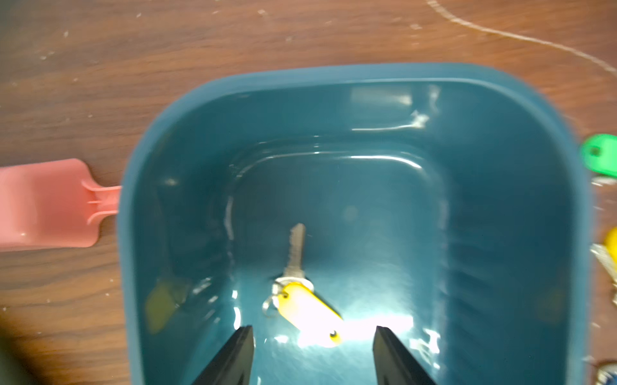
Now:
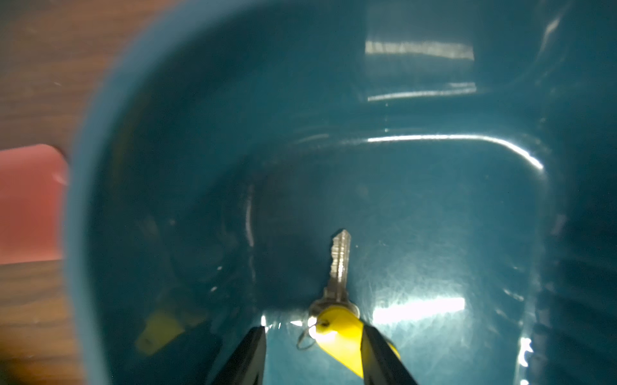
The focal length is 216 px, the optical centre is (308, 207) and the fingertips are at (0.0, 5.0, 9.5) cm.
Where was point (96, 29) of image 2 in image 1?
[124, 79]
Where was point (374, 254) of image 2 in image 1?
[323, 242]
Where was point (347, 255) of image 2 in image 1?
[303, 243]
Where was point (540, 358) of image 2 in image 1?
[444, 318]
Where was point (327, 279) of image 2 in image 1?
[287, 261]
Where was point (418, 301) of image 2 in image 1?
[355, 277]
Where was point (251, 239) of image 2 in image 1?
[229, 229]
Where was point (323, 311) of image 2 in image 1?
[284, 286]
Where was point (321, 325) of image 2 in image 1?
[282, 297]
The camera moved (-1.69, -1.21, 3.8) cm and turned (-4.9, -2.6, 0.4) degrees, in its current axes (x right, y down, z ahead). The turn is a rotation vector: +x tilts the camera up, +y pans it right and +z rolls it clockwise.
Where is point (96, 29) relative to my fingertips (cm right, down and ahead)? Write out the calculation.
Match in image 1: (124, 79)
Lens distortion: small
With the camera's turn undone = (124, 79) rotated by (4.9, 2.6, -0.4) degrees = (130, 60)
Shift in x = 130 - 96 = 34 px
Pixels from centre = 130 - 308 = -178 px
Depth = (focal length * move right - pixels from centre * move ahead) / shift = (216 * (-1.69) - (-178) * 3.8) / 34 = (-365.04 - (-676.4)) / 34 = 311.36 / 34 = 9.2 cm
Right of the camera: about -8.9 cm
Down from the camera: about -7.1 cm
Offset = (right, down, depth) - fingertips = (-8.9, -7.1, 9.2) - (0.0, 5.0, 9.5) = (-8.9, -12.1, -0.3) cm
Between the fingers? no
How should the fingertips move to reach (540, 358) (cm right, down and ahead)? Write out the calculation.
Match in image 1: (444, 318)
Lens distortion: small
With the camera's turn undone = (444, 318) rotated by (4.9, 2.6, -0.4) degrees = (453, 297)
Shift in x = 453 - 540 = -87 px
Pixels from centre = 453 - 308 = 145 px
Depth = (focal length * move right - pixels from centre * move ahead) / shift = (216 * (-1.69) - 145 * 3.8) / (-87) = (-365.04 - 551) / (-87) = -916.04 / (-87) = 10.5 cm
Right of the camera: about 11.3 cm
Down from the camera: about 6.8 cm
Offset = (right, down, depth) - fingertips = (11.3, 6.8, 10.5) - (0.0, 5.0, 9.5) = (11.3, 1.8, 1.0) cm
Between the fingers? no
